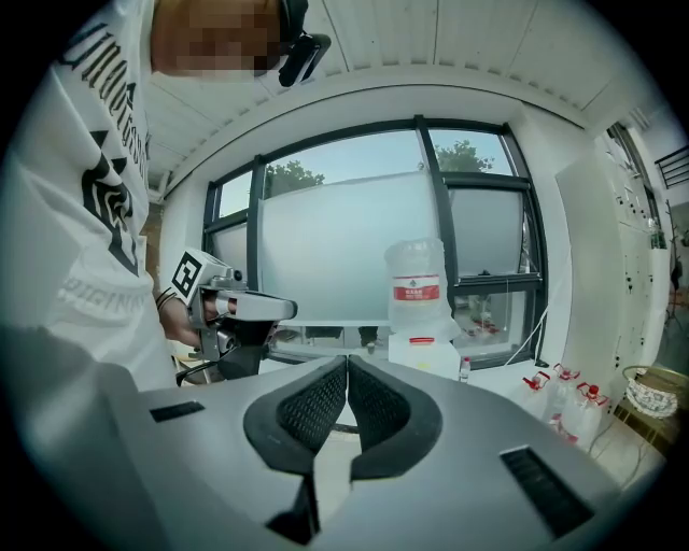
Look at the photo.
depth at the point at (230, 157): 140.9 centimeters.
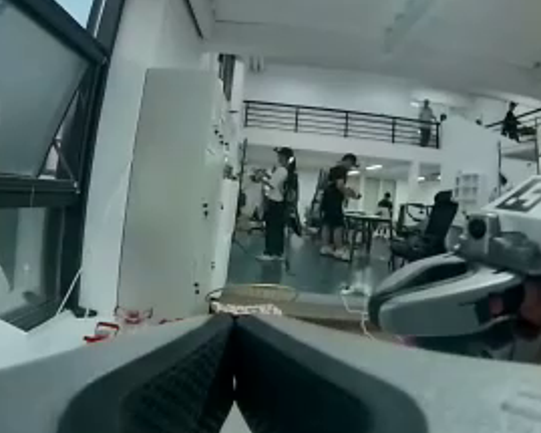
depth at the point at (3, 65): 86.5 centimeters.
